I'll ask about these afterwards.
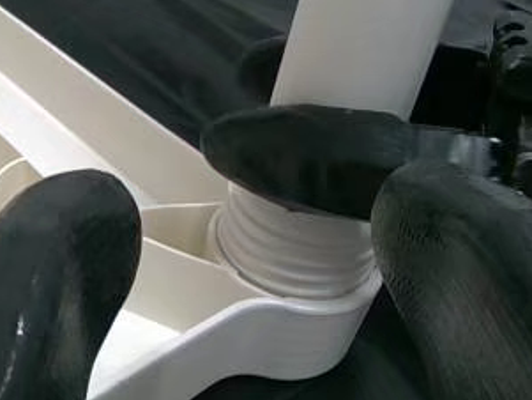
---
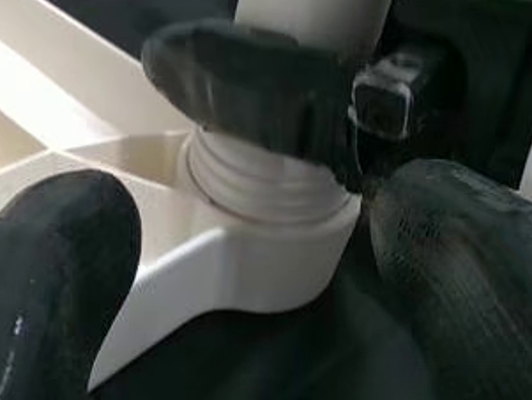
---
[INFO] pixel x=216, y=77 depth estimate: 151 mm
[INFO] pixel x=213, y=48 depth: 150 mm
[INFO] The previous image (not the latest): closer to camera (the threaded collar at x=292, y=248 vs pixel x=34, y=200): Pixel x=34, y=200
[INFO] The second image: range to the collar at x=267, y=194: 173 mm
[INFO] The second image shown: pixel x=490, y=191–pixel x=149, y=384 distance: 118 mm
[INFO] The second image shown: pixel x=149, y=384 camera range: 179 mm
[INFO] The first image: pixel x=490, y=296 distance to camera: 73 mm
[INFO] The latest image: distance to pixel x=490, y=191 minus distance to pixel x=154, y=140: -108 mm
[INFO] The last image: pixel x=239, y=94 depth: 151 mm
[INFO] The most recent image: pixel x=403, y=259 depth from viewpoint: 92 mm
